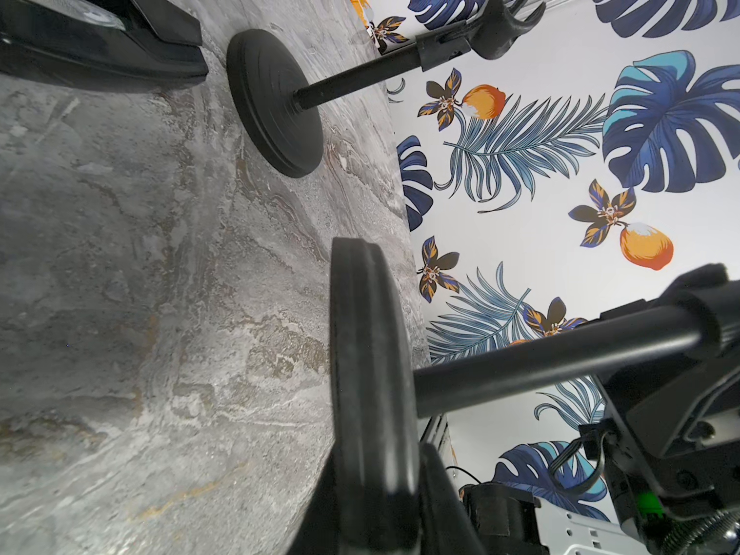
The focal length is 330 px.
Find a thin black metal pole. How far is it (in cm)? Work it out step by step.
Location: (403, 59)
Edge pixels: (296, 103), (419, 53)
Size in pixels = sqrt((419 - 296)**2 + (103 - 53)**2) = 133 px
Physical size ~ 11.0 cm
Depth = focal length * physical size / size in pixels = 330 * 11.0 / 133 = 27.3 cm
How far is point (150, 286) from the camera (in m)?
0.16
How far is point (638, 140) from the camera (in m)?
0.60
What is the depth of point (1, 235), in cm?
11.6
